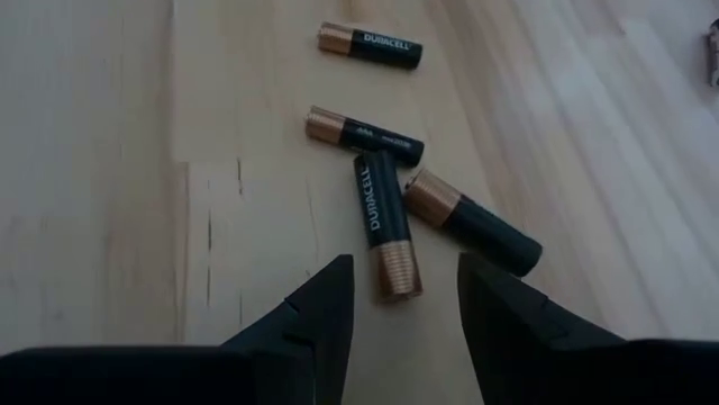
1. Jaw opening for the black-and-copper battery seen at (435, 201)? (Unit: centimetres) Just the number.
1.2
2. Find the real distance, not the image one, between the dark battery seen at (393, 259) and the black-and-copper battery seen at (435, 201). (Unit: centimetres) Just the number.
2.5
3. How wide does the dark battery seen at (393, 259) measure? (Unit: centimetres) Just the number.
1.3
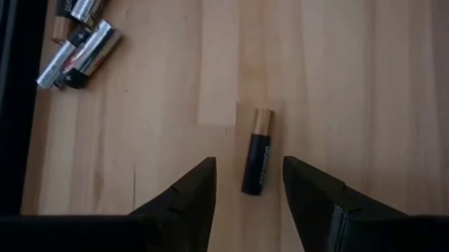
4. Jaw opening for the black-and-copper cylindrical battery seen at (261, 139)? (Unit: centimetres) Just the number.
1.0
5. Find the real distance, not the image one, between the black-and-copper cylindrical battery seen at (261, 139) and the smaller battery seen at (91, 13). (Unit: centimetres) Just the number.
14.3
